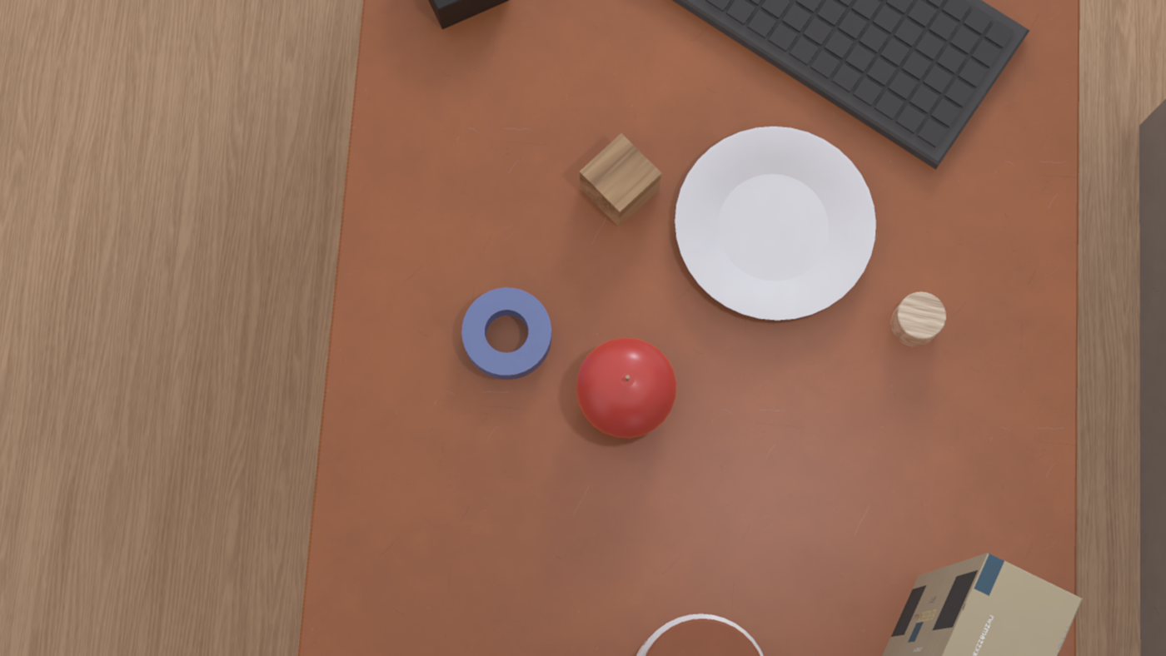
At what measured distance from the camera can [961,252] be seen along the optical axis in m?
1.248

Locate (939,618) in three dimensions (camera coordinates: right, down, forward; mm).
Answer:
(221, 180, 1042)

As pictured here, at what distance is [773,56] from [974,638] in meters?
0.490

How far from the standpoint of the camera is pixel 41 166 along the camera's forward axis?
1.956 meters

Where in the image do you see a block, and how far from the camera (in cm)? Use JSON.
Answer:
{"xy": [620, 180], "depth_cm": 121.7}

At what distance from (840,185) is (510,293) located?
0.846 feet

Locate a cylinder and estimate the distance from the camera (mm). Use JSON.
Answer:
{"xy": [918, 319], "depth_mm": 1207}

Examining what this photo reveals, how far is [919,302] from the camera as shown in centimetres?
120.9

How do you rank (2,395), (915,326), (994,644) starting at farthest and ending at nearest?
(2,395) → (915,326) → (994,644)

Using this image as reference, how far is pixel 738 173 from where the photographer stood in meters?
1.253

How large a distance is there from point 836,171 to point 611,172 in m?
0.170

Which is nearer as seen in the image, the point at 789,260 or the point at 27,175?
the point at 789,260

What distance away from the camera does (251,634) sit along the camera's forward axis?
6.047 feet

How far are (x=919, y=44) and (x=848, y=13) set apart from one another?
5.8cm

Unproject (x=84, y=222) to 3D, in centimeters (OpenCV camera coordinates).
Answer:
(-57.7, -12.2, 194.2)

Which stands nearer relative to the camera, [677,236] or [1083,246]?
[677,236]

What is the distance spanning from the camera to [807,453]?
1.217 meters

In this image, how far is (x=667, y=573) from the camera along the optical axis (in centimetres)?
120.0

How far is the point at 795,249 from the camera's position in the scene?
124.5 centimetres
